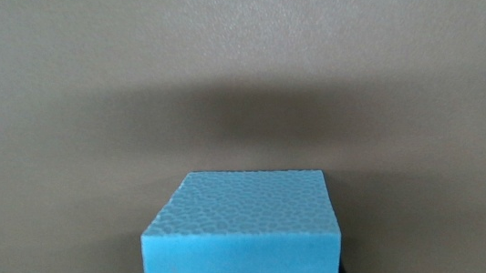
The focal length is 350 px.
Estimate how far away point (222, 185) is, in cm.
14.1
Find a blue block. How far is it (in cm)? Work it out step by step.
Position in the image: (242, 247)
Opposite edges: (142, 252), (339, 252)
Apparent size = 339 - 142 = 197 px
Physical size ≈ 5.8 cm
Distance from the camera = focal length * physical size / apparent size = 350 * 5.8 / 197 = 10.3 cm
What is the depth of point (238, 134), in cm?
15.2
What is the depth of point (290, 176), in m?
0.149
